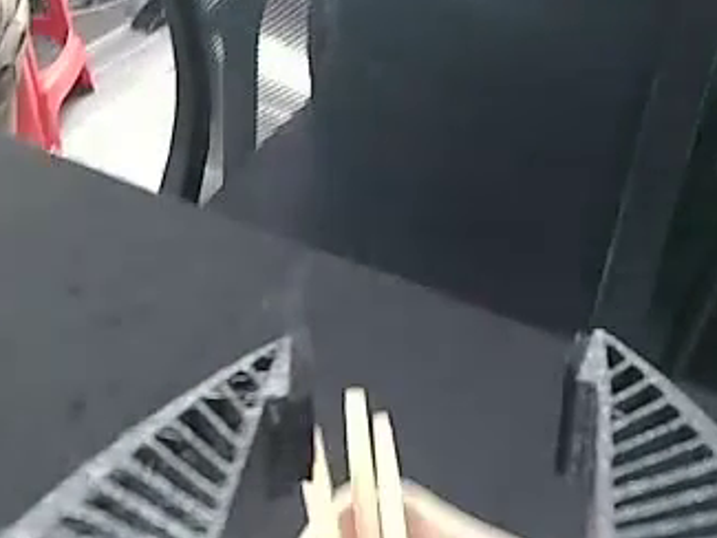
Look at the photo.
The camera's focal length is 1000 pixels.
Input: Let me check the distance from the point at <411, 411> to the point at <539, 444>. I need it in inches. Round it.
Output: About 2 in.
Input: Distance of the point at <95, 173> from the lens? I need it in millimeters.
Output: About 551 mm.
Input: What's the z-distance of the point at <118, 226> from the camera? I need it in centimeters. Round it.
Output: About 52 cm.
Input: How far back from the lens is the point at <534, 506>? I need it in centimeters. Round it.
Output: About 40 cm.
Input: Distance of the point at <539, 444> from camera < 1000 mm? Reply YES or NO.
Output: YES.
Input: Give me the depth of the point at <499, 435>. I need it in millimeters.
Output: About 423 mm.
